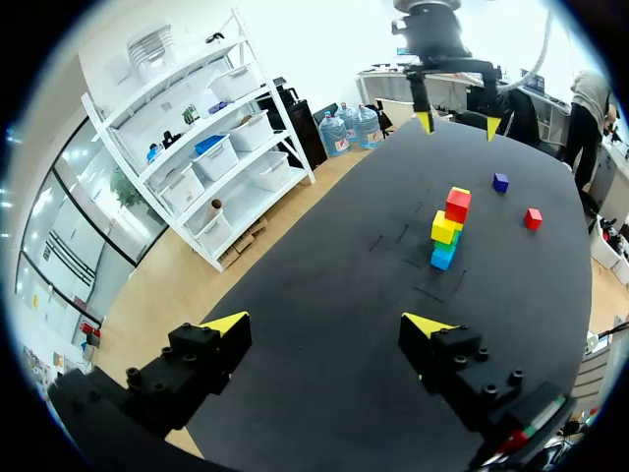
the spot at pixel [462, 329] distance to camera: 6.9 cm
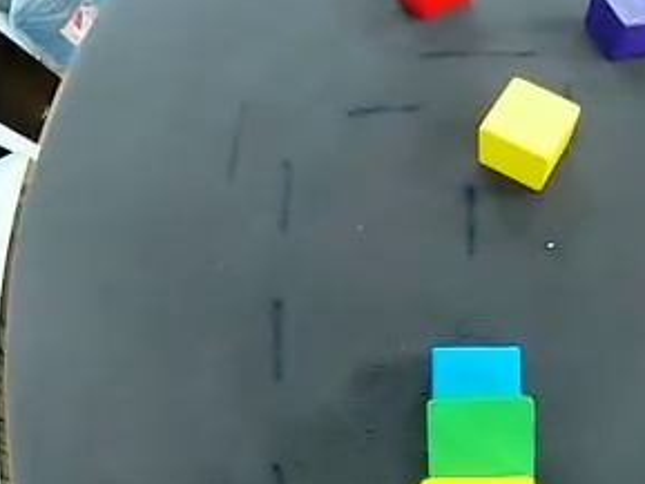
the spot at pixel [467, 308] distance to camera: 18.0 cm
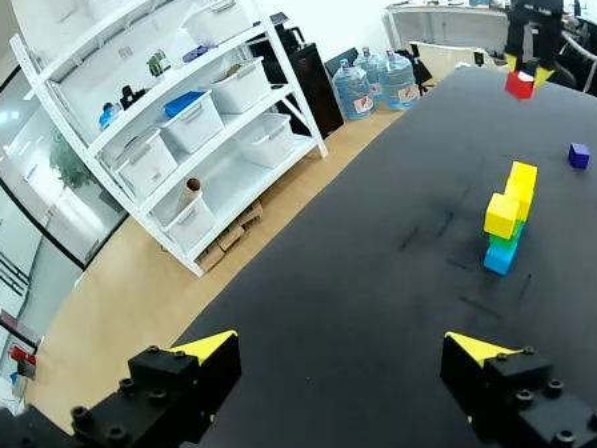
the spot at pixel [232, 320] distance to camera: 36.9 cm
